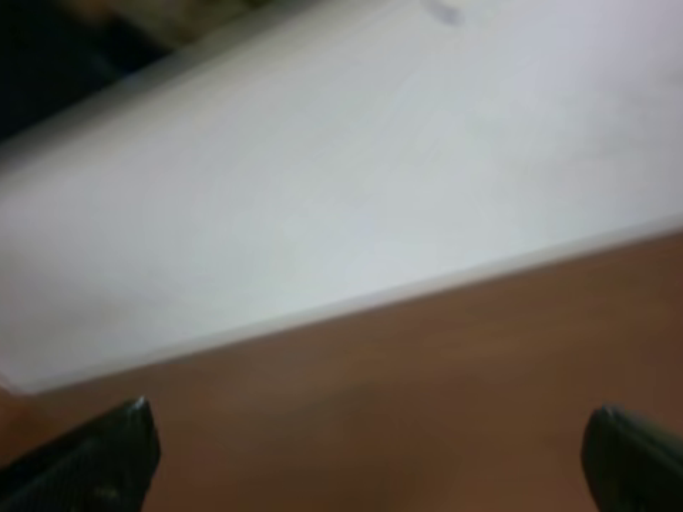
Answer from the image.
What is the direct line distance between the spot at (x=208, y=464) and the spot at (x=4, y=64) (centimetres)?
Around 52 cm
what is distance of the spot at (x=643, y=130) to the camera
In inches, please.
Around 19 in
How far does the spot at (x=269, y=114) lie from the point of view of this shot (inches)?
Around 21 in
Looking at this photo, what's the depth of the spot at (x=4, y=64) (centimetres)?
Around 54 cm
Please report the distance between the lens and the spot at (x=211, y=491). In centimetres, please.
Around 54 cm
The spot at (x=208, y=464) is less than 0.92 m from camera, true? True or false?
True
